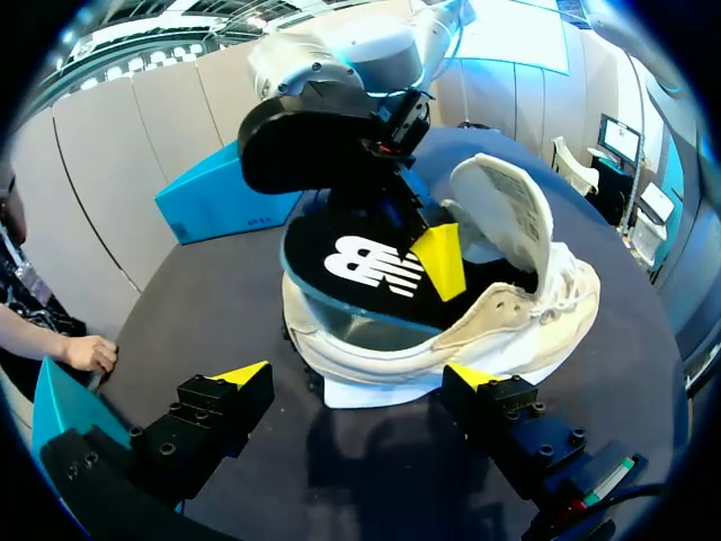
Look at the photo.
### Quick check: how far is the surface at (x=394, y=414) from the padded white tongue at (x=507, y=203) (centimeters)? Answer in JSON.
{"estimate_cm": 16.8}

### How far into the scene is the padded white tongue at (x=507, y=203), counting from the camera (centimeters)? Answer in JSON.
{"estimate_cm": 10.4}

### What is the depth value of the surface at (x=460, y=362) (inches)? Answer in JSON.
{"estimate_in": 4.6}

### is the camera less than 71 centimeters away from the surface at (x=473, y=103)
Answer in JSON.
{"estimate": false}

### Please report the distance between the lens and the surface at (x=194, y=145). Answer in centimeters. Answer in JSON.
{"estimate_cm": 153.4}

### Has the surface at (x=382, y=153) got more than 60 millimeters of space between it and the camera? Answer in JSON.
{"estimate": true}

